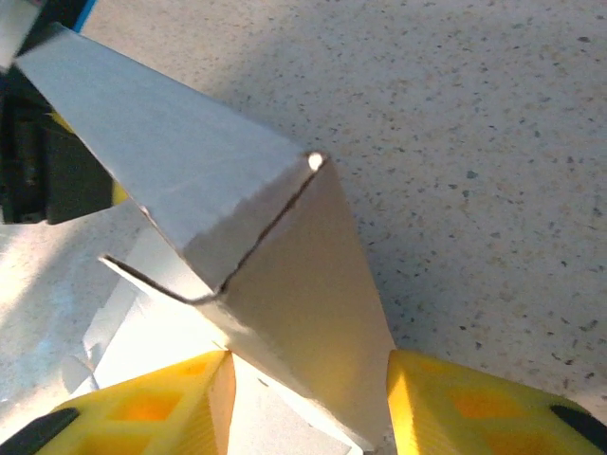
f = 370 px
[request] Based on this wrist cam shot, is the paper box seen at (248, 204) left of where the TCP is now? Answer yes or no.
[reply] yes
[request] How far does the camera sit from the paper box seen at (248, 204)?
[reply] 0.059 metres
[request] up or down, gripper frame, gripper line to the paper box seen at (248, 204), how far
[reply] up by 0.050 metres
